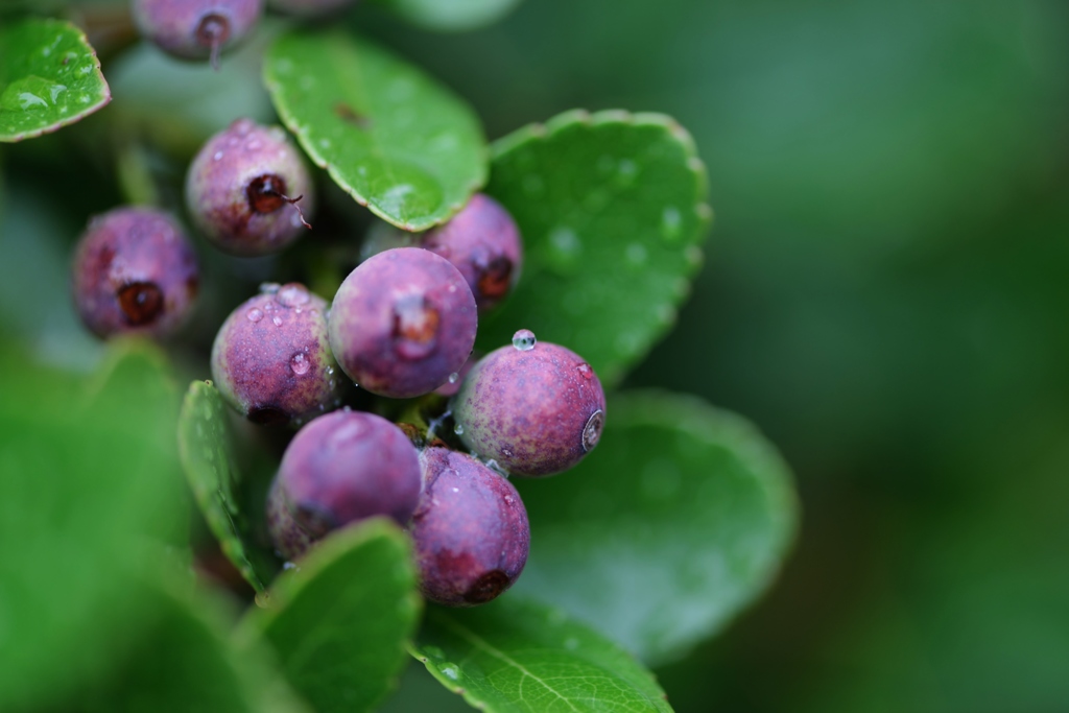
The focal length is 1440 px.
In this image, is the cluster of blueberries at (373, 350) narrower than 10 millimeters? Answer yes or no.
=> No.
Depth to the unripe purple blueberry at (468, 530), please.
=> The distance from the camera to the unripe purple blueberry at (468, 530) is 74 millimeters.
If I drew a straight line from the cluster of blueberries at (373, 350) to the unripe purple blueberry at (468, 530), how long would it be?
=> The cluster of blueberries at (373, 350) and the unripe purple blueberry at (468, 530) are 10 millimeters apart.
